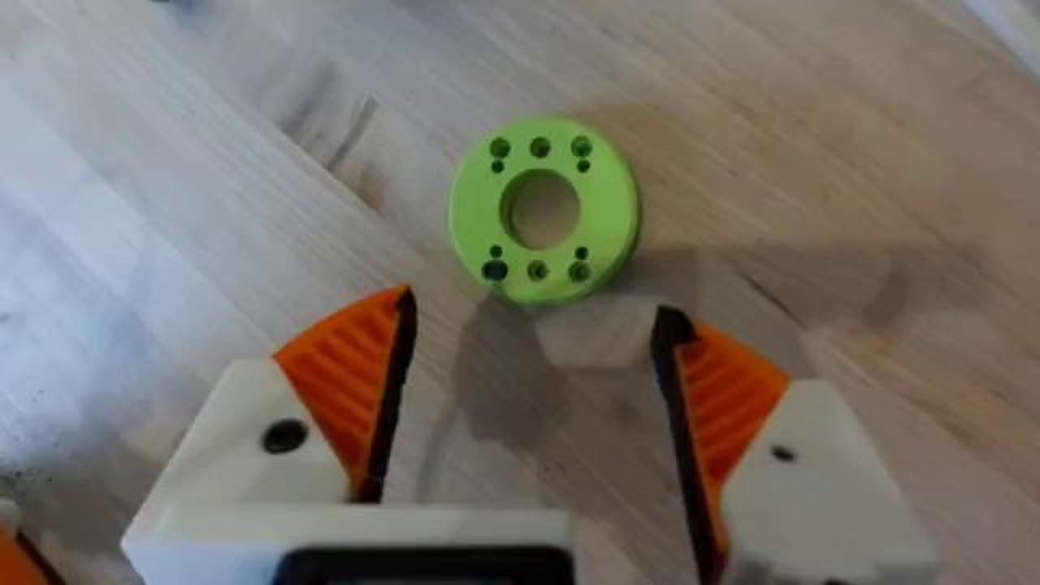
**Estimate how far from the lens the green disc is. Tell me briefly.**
The z-distance from the camera to the green disc is 27.8 centimeters.

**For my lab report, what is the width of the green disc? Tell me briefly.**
To fit around the green disc, the fingers should spread 8.7 centimeters.

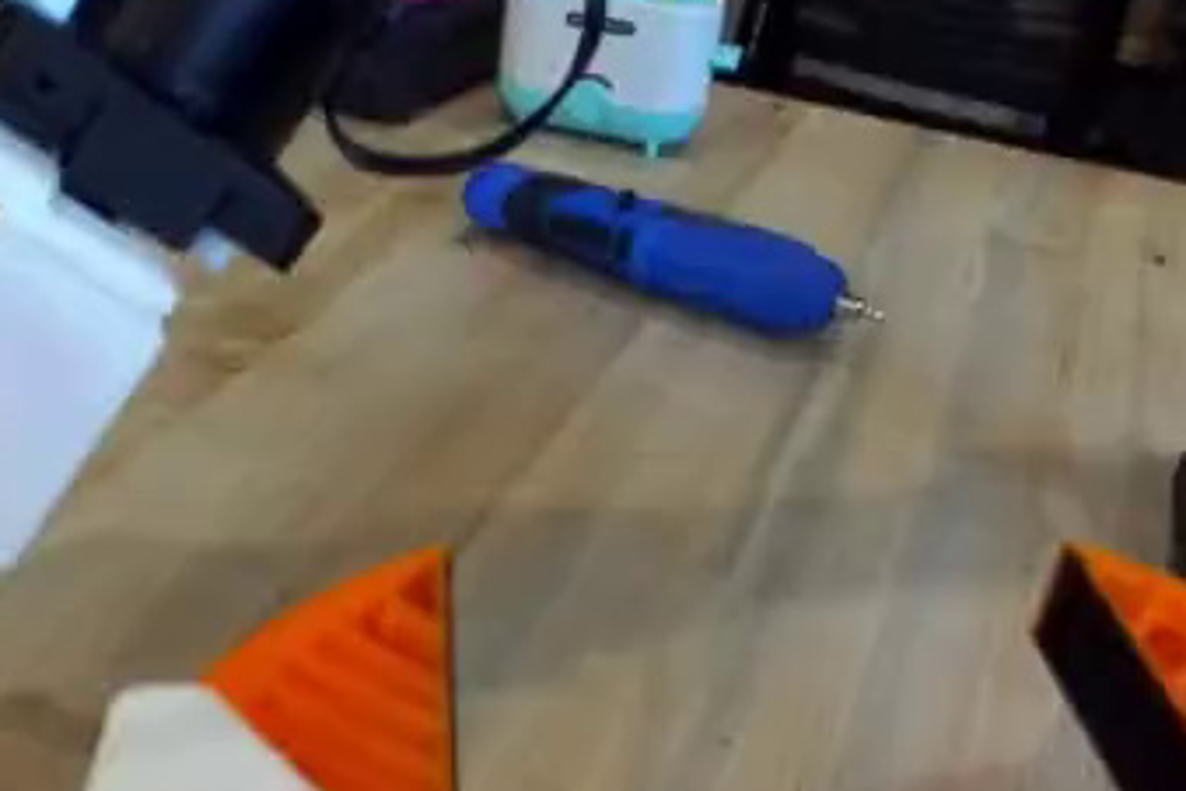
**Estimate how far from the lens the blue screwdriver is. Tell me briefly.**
The z-distance from the camera to the blue screwdriver is 60.7 centimeters.

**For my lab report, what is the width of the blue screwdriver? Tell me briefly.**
To fit around the blue screwdriver, the fingers should spread 4.2 centimeters.

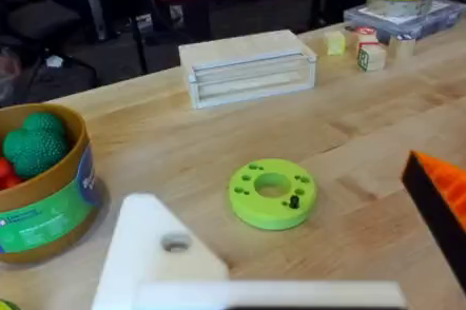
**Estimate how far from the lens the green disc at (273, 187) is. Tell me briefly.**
The z-distance from the camera to the green disc at (273, 187) is 41.0 centimeters.

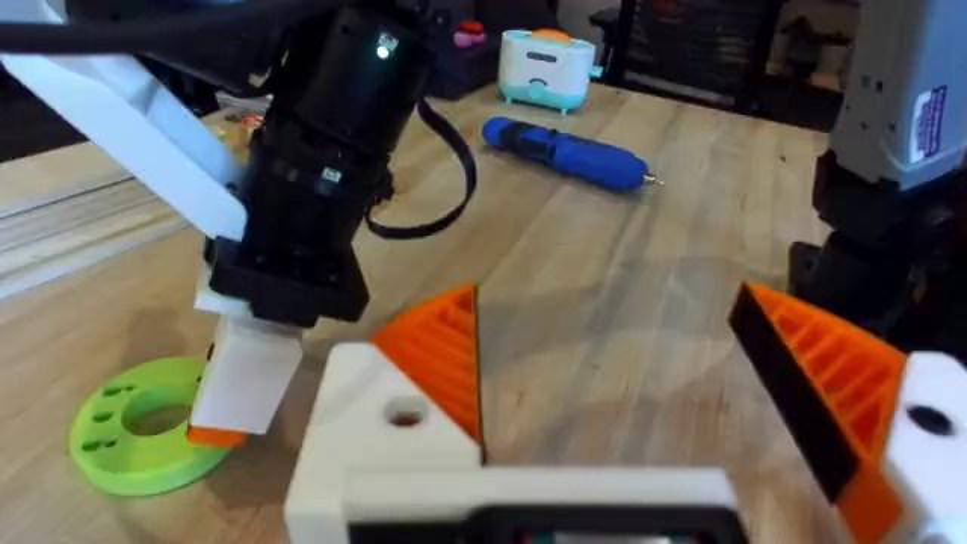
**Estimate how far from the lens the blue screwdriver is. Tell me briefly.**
The z-distance from the camera to the blue screwdriver is 60.4 centimeters.

